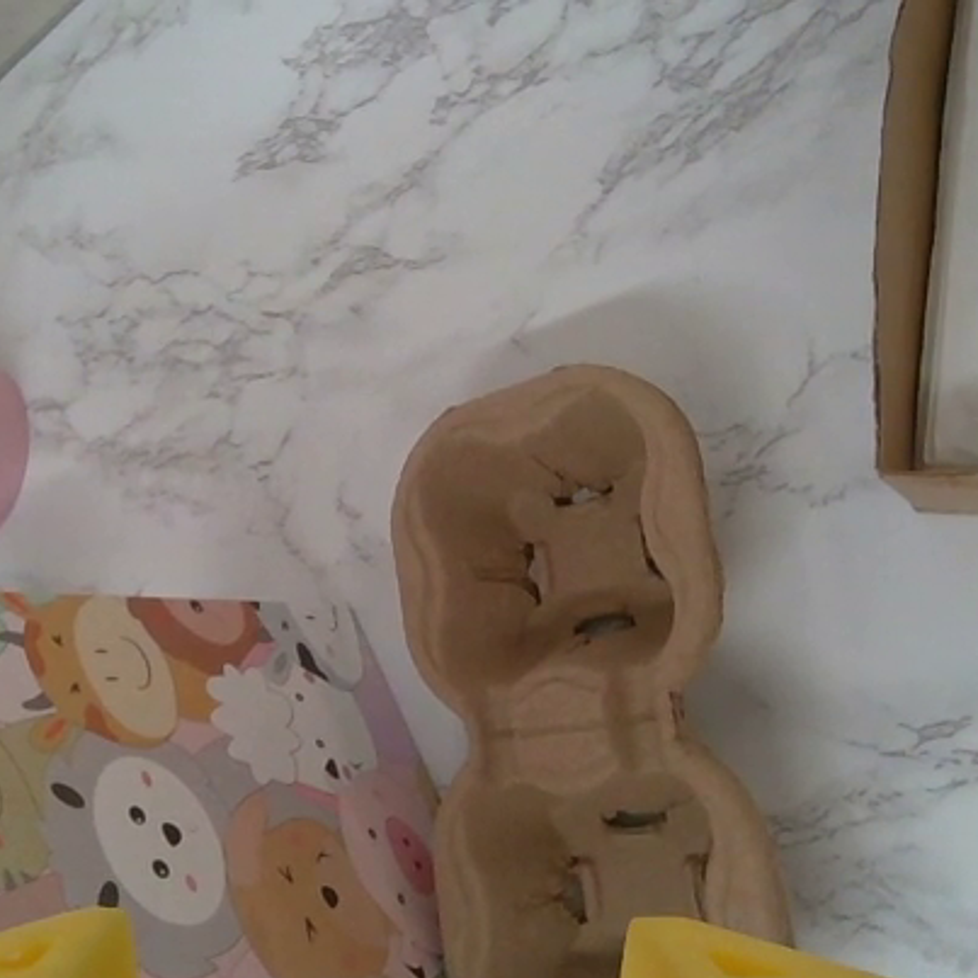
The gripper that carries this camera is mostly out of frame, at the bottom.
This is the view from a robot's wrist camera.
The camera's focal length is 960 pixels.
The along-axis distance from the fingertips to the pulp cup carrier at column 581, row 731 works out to 16.6 cm.
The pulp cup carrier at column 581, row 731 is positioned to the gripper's right.
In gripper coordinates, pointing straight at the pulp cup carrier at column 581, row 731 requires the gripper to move down.
